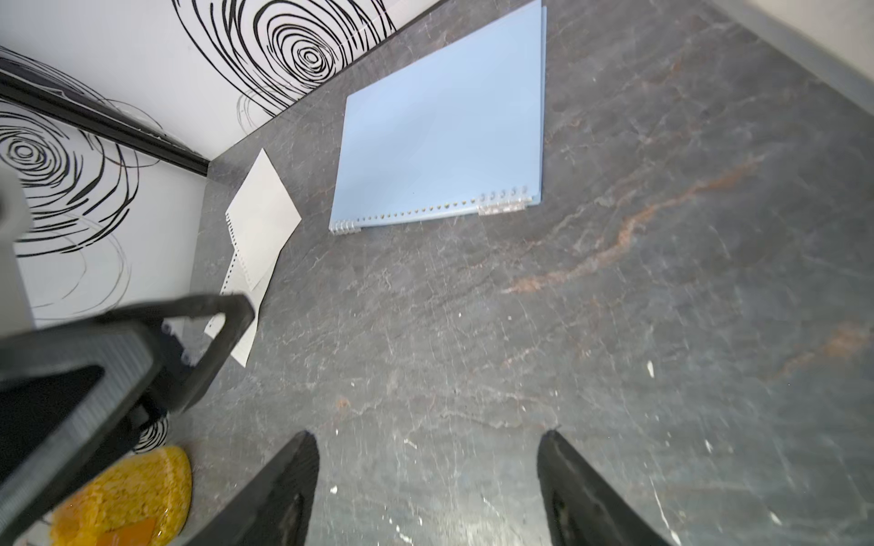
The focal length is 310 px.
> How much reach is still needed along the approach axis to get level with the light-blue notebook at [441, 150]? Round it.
Approximately 28 cm.
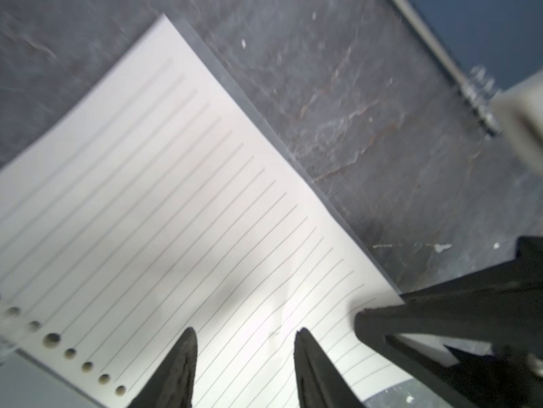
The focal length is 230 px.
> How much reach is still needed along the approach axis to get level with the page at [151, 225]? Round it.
Approximately 4 cm.
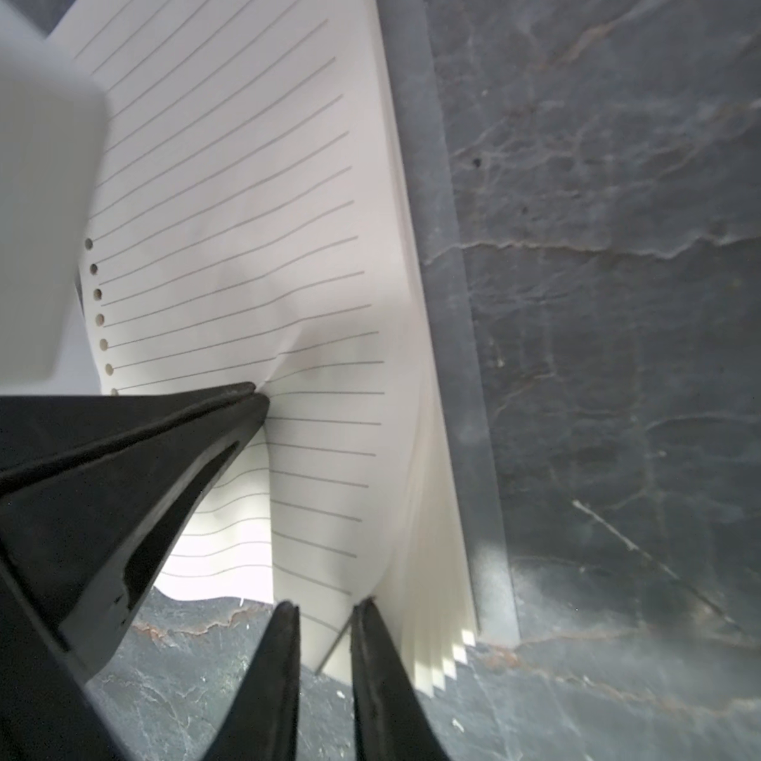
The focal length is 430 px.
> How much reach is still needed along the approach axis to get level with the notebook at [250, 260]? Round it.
Approximately 7 cm.
